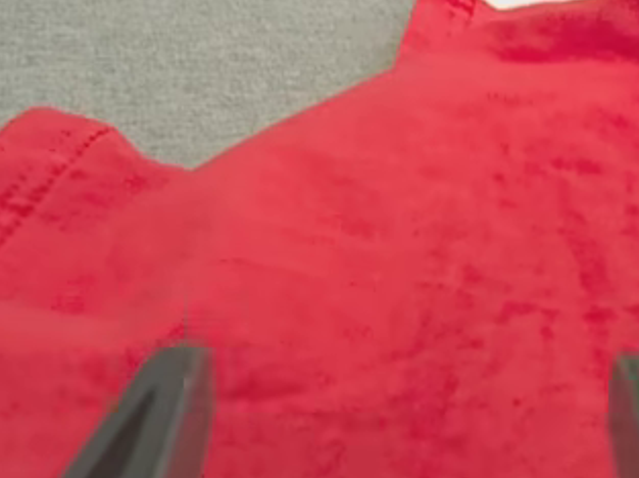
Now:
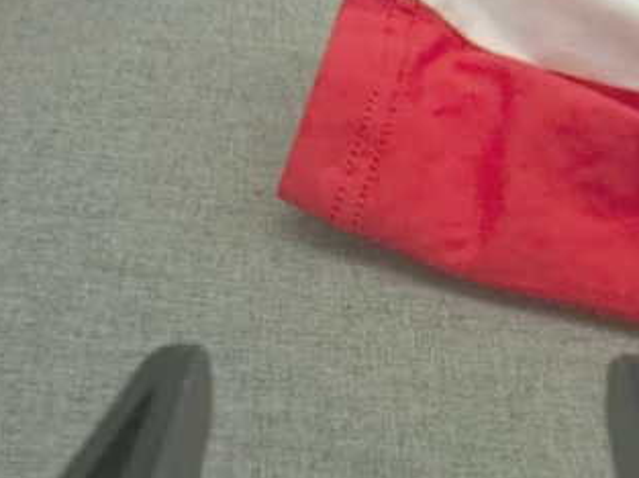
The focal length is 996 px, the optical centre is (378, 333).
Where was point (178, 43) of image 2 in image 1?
out of view
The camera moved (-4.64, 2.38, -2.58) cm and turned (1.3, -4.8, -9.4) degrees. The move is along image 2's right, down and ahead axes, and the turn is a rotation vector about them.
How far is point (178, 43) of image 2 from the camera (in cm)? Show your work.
Match in image 1: out of view, so can't triangulate
Estimated depth ≈ 26.7 cm
